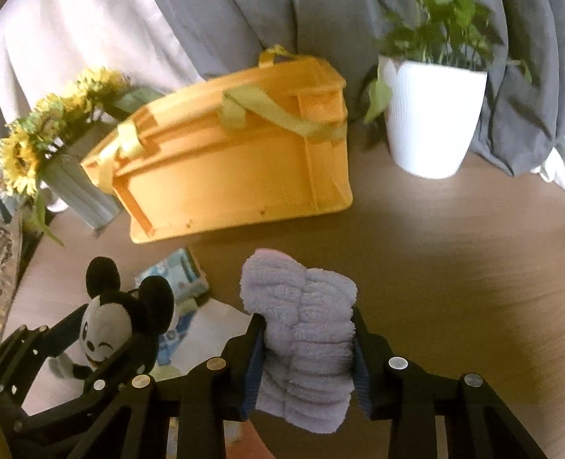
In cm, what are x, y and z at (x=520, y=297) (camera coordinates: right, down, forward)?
(22.0, 6.0, 15.7)

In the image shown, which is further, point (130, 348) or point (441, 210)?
point (441, 210)

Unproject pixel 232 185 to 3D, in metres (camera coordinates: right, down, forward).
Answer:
(-0.051, -0.045, 0.261)

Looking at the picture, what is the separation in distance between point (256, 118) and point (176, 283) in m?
0.16

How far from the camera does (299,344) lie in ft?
0.32

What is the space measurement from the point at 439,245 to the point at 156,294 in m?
0.24

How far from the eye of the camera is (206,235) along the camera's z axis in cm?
29.8

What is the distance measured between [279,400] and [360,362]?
4.3cm

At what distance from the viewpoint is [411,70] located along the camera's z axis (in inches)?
7.88

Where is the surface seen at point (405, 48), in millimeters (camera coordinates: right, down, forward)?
(116, -185, 191)

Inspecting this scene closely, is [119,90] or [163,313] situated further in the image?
[119,90]

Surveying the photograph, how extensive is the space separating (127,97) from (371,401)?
480mm

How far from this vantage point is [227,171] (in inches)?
9.77

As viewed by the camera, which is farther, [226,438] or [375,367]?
[226,438]

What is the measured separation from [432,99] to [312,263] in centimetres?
21.3

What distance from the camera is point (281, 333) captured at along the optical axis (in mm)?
100

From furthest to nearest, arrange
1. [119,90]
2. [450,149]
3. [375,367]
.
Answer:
[119,90]
[450,149]
[375,367]

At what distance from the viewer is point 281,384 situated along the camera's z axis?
0.10m

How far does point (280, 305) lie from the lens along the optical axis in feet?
0.35

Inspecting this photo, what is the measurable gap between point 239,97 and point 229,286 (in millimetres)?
168

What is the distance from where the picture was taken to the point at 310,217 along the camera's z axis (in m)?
0.28

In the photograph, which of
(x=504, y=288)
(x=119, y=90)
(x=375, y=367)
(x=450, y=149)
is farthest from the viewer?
(x=119, y=90)

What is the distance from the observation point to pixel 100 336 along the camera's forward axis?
0.11 metres
